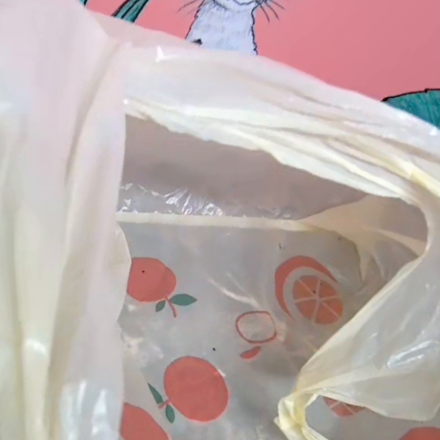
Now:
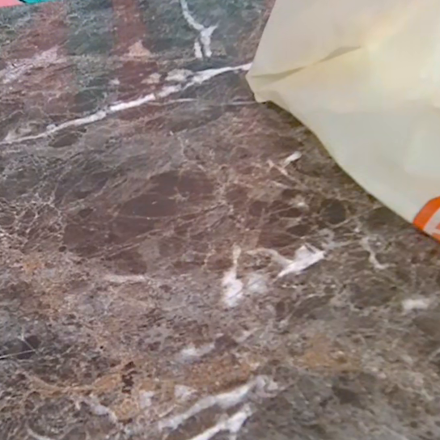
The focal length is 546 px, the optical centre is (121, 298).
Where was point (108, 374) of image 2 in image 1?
out of view
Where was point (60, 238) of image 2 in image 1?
out of view
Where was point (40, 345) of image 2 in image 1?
out of view
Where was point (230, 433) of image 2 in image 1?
out of view
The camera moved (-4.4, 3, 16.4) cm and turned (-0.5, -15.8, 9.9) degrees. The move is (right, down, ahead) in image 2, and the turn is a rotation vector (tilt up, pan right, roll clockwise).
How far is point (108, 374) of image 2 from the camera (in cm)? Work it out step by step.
Match in image 1: out of view, so can't triangulate
Depth ~ 18.7 cm
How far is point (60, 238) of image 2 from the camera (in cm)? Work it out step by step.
Match in image 1: out of view, so can't triangulate
Depth ~ 22.9 cm
